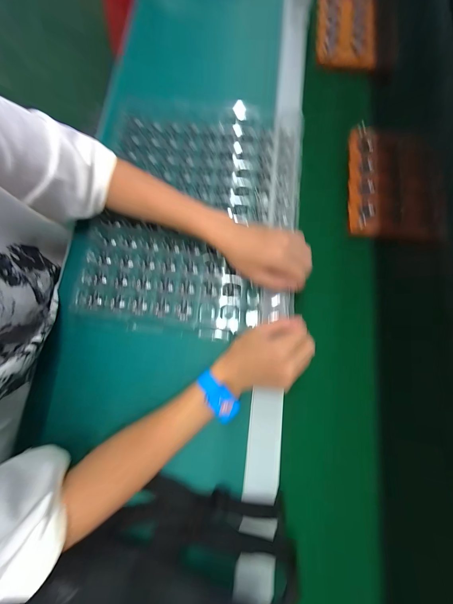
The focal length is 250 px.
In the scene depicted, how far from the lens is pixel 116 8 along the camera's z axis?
80.1 centimetres

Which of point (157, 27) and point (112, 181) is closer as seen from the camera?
point (112, 181)

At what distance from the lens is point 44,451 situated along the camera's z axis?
0.919 ft

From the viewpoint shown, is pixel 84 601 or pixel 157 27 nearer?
pixel 84 601

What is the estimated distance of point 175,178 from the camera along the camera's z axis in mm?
402

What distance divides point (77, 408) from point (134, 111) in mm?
1319

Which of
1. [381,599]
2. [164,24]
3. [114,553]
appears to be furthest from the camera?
[164,24]

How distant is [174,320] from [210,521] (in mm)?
242

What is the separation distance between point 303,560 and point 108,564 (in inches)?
18.46

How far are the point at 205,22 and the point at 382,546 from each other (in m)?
1.281

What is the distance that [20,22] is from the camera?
3.527 feet

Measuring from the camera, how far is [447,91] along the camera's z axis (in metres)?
0.896

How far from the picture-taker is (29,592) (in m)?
0.222

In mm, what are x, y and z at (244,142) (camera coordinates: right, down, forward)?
(28, -250, 392)

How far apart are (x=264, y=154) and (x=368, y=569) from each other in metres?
0.803

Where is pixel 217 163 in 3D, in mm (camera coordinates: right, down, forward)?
(-14, -217, 391)

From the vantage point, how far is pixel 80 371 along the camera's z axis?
353mm

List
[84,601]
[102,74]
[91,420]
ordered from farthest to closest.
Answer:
1. [102,74]
2. [91,420]
3. [84,601]

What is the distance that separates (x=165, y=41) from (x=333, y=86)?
1.784 ft

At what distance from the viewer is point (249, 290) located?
1.138 feet

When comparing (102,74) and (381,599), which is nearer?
(381,599)

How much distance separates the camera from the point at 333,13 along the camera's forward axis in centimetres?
48.5

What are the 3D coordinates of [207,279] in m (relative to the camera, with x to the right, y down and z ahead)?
(-0.027, -0.033, 0.357)
